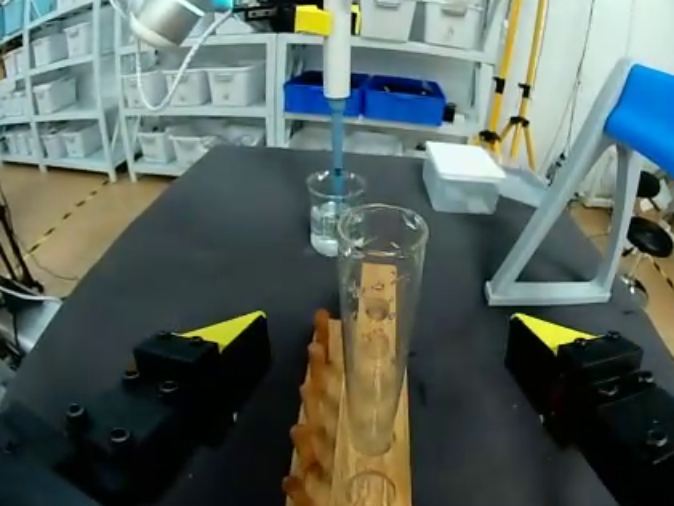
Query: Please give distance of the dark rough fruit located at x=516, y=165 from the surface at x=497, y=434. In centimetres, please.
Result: No dark rough fruit in view
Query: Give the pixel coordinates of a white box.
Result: x=465, y=178
